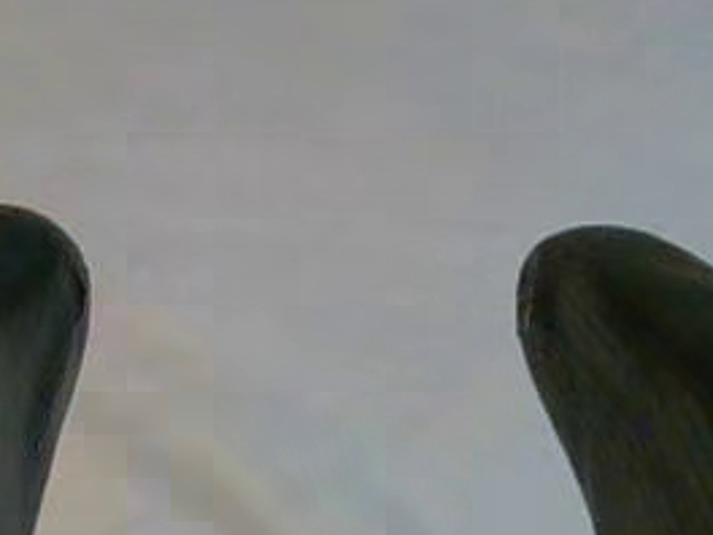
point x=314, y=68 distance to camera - 56.6 cm
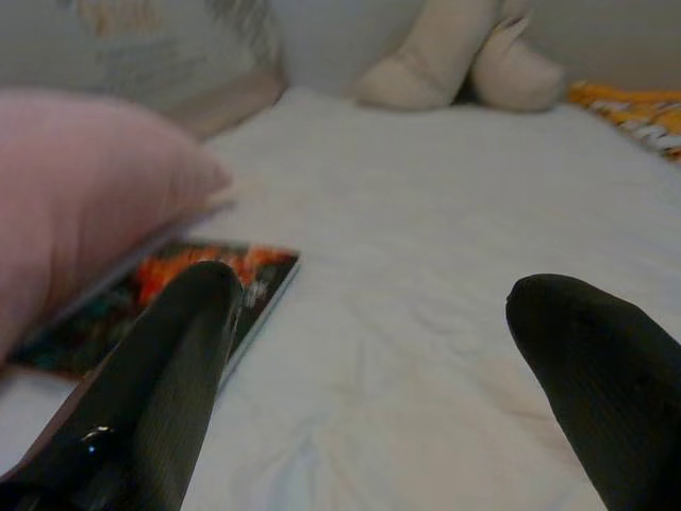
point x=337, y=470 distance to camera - 23.7 cm
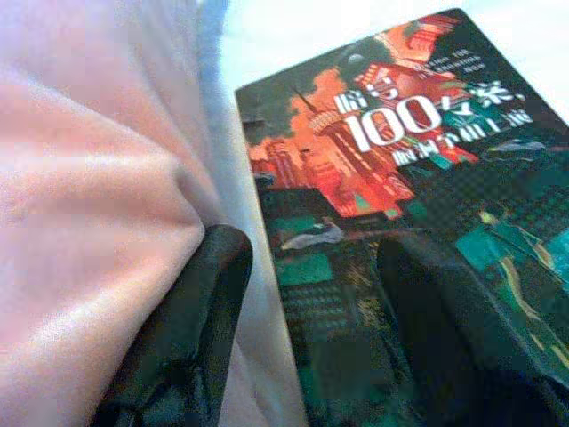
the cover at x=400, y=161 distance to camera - 14.9 cm
